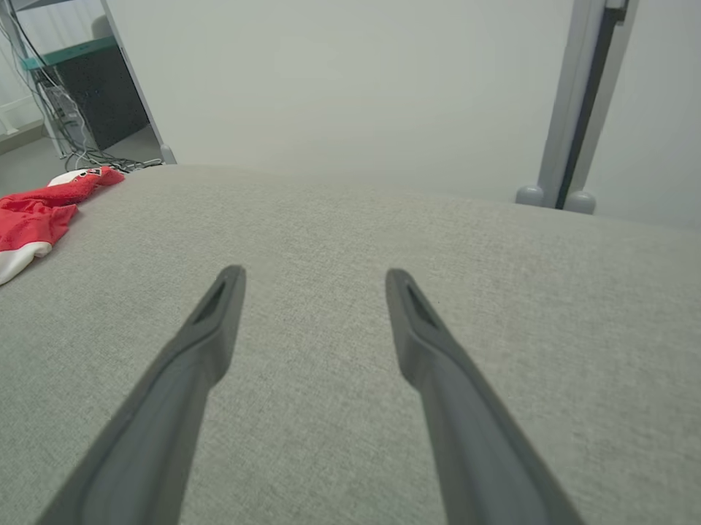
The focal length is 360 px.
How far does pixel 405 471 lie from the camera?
162 mm

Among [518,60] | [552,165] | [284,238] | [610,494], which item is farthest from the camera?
[552,165]

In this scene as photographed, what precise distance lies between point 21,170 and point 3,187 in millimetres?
223

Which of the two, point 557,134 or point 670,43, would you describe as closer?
point 670,43

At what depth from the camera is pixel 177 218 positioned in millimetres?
379

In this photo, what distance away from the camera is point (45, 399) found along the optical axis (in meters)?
0.210

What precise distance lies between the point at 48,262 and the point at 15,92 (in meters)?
2.642

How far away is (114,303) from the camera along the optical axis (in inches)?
10.61

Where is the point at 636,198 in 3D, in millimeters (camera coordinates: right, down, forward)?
(411, -92, 540)

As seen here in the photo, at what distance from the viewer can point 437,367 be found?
0.076 metres

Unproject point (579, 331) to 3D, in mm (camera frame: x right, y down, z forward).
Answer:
(130, 39, 214)

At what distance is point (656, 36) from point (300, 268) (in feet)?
1.660

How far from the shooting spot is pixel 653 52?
43.9 centimetres

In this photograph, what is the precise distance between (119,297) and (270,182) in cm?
23.7

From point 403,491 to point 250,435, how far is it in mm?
79

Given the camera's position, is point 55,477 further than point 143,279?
No

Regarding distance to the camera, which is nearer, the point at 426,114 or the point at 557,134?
the point at 557,134

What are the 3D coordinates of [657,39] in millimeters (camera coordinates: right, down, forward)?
(362, -264, 430)

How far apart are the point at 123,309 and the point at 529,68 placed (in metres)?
0.578

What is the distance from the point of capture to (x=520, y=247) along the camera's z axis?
28.6 centimetres

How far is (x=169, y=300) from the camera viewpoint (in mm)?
266

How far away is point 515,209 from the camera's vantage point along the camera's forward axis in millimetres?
351

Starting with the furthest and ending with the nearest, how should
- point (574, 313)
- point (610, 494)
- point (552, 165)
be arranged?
point (552, 165), point (574, 313), point (610, 494)
